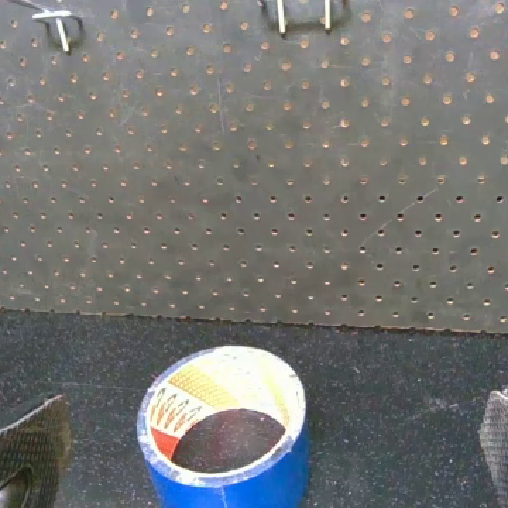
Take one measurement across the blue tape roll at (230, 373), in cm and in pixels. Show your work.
Actual span ≈ 8.2 cm
Edges: (137, 426), (306, 426)
Apparent span = 306 - 137 = 169 px
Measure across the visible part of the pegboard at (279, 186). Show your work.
Actual span ≈ 20.8 cm
Edges: (279, 35), (279, 321)
Apparent span = 321 - 35 = 286 px
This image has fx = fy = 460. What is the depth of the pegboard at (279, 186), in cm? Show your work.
Depth = focal length × actual span / apparent span = 460 × 20.8 / 286 = 33.5 cm
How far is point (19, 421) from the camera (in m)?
0.08
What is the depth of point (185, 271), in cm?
37.4
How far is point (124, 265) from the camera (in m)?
0.38
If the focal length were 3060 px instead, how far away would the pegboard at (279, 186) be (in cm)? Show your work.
Depth = focal length × actual span / apparent span = 3060 × 20.8 / 286 = 222.5 cm
